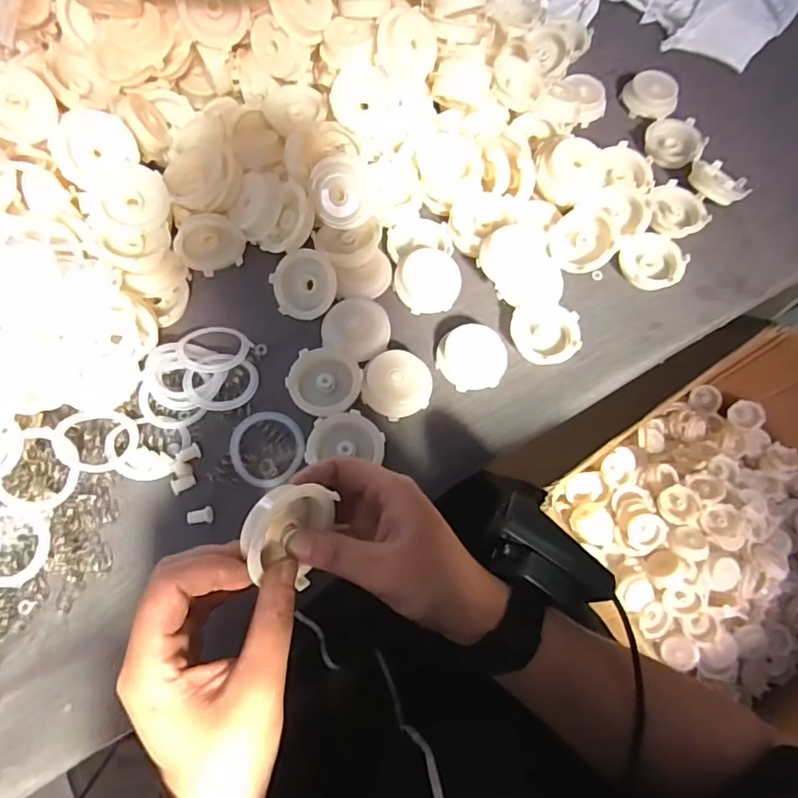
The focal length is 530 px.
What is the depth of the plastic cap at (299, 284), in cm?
42.2
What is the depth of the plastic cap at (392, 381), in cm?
40.4
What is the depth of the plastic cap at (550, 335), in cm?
42.8
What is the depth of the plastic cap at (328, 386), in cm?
40.2
